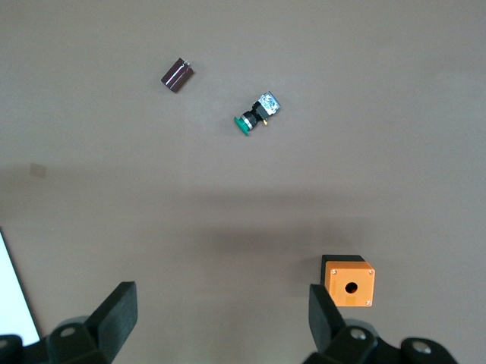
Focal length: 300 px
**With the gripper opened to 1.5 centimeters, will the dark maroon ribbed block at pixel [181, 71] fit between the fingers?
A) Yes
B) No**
B

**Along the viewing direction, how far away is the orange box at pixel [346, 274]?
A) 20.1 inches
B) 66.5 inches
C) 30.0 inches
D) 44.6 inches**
A

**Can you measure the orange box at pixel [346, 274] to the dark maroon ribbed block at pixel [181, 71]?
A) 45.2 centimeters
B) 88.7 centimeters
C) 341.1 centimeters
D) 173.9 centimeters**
A

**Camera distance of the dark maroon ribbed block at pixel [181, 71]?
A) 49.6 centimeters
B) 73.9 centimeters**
A

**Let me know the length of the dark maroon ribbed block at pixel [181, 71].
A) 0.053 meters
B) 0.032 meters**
A

